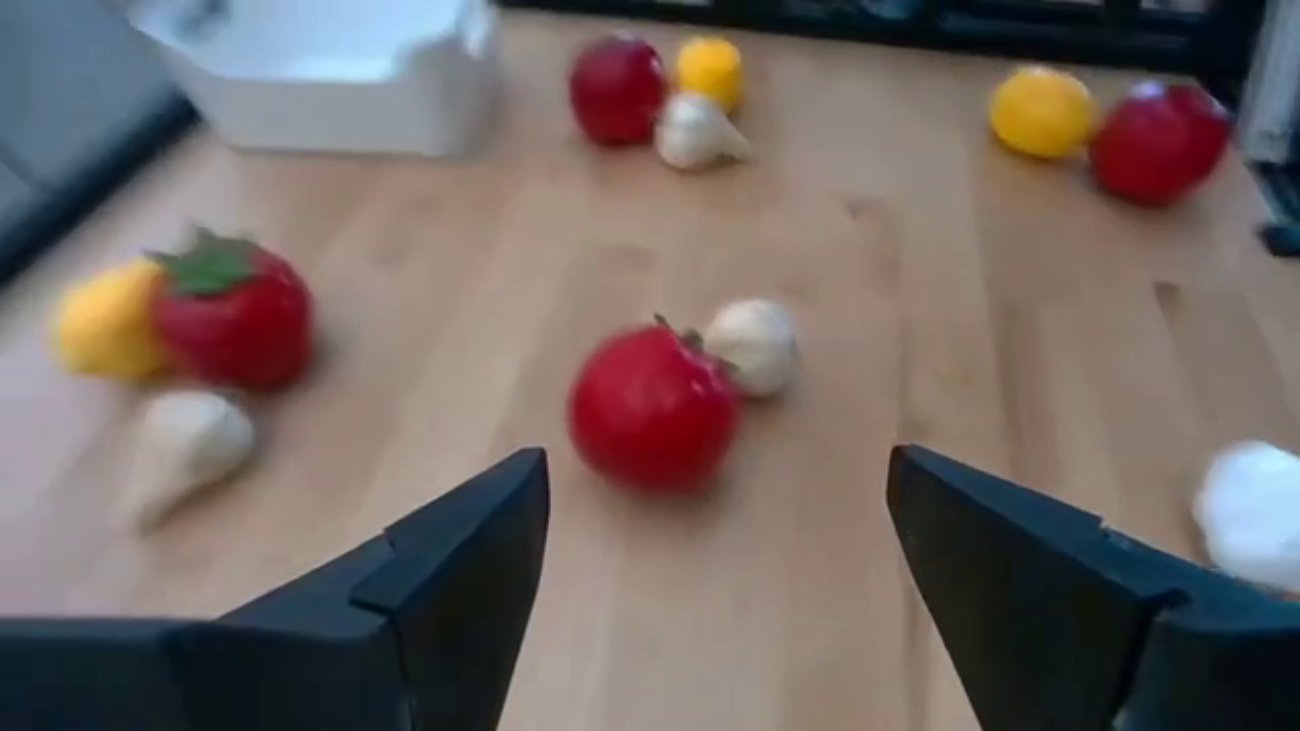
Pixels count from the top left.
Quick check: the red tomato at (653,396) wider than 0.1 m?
Nope.
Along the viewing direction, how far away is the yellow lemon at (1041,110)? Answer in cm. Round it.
Around 42 cm.
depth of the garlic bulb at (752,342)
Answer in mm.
Around 292 mm.
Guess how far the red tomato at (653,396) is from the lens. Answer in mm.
Around 248 mm.
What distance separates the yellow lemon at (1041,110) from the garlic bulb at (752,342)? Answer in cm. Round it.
Around 29 cm.
